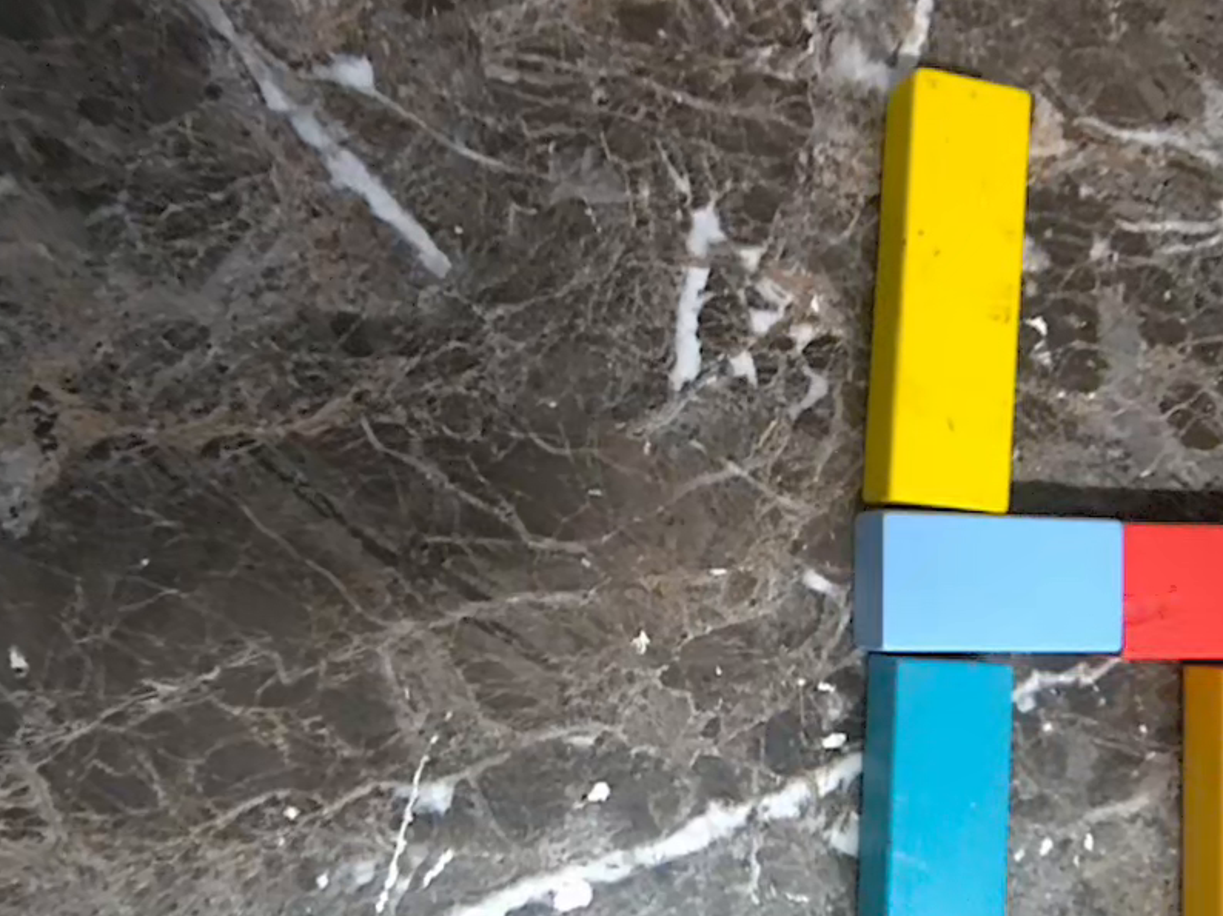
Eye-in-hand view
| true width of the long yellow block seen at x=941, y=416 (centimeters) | 3 |
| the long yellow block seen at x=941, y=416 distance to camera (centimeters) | 23 |
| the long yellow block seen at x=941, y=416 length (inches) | 4 |
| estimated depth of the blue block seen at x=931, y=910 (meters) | 0.22 |
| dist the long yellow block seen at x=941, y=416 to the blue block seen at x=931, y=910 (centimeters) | 10 |
